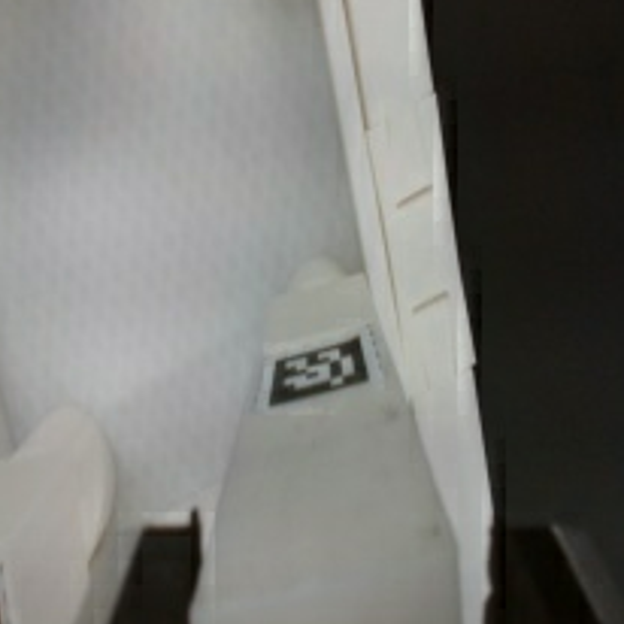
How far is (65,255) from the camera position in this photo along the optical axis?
0.178 metres

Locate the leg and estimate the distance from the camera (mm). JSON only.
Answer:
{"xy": [337, 464], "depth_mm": 70}

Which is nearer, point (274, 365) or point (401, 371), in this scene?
point (274, 365)

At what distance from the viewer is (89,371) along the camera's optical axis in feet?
0.601

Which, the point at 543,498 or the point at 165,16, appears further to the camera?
the point at 543,498

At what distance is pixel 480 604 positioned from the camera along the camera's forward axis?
0.548ft

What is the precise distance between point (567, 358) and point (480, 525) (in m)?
0.056

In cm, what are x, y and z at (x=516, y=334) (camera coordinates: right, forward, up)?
(7.8, 18.3, -0.5)

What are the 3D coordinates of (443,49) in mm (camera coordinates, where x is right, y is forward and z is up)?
(47, 171, 53)

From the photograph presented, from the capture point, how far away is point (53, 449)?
0.166m

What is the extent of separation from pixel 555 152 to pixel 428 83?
6.1 centimetres

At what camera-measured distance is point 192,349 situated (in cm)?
18.3

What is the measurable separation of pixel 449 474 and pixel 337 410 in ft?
0.296

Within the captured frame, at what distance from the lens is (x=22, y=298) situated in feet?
0.590

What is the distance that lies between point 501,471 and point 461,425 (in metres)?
0.043

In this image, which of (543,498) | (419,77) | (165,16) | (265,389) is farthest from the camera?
(543,498)

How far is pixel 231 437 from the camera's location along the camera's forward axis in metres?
0.187

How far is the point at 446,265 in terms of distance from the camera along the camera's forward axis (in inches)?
6.04
